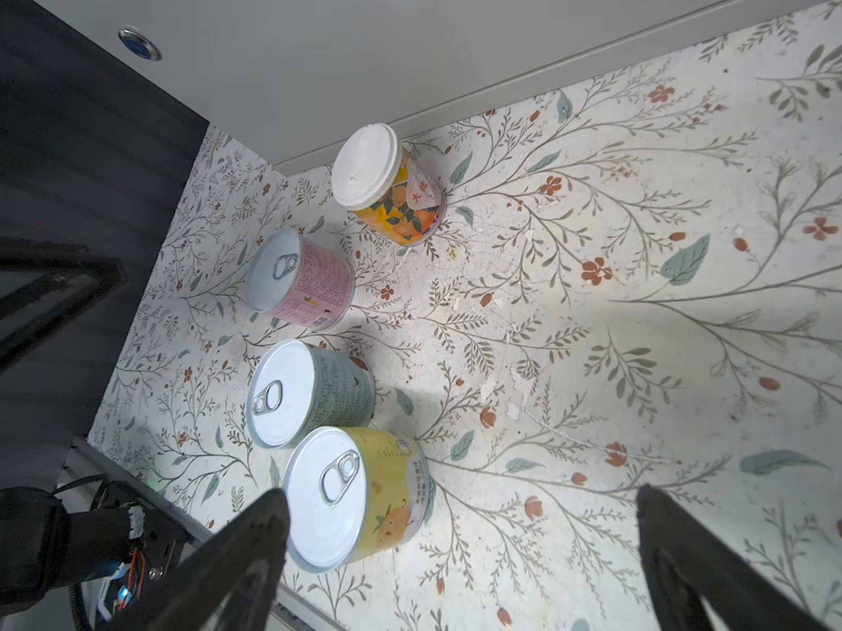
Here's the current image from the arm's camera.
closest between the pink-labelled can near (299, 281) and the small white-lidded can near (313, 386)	The small white-lidded can.
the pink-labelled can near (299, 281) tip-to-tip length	9 cm.
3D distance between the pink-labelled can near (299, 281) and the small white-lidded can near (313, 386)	9 cm.
